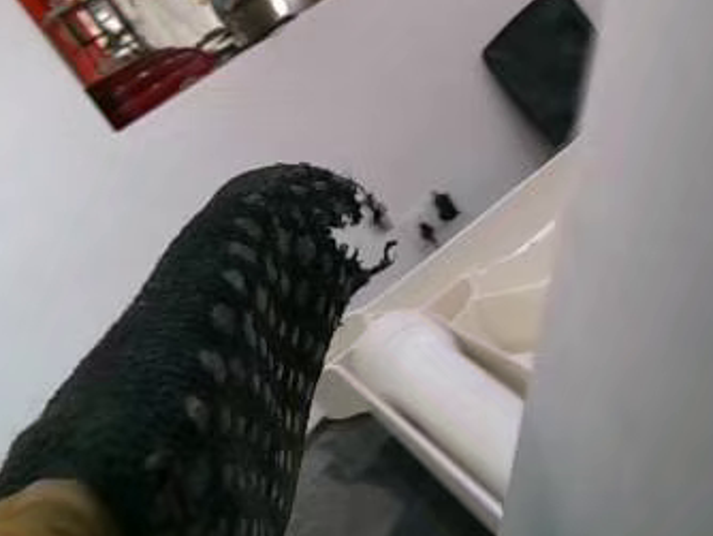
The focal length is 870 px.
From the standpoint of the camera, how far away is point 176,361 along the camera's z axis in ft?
0.226

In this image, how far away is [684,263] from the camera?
78 millimetres

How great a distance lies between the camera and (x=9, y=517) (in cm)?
6.6

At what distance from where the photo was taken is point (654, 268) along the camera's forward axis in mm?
81

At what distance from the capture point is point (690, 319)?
7.9 centimetres

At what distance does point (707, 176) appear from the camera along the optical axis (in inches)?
2.89

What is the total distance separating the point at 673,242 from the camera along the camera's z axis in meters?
0.078

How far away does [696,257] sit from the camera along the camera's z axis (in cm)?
7.7

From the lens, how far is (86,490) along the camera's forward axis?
2.58 inches
